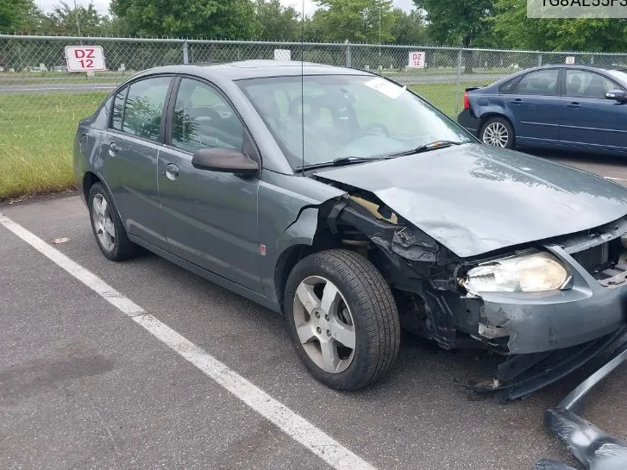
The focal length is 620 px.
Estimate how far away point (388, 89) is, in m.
4.320
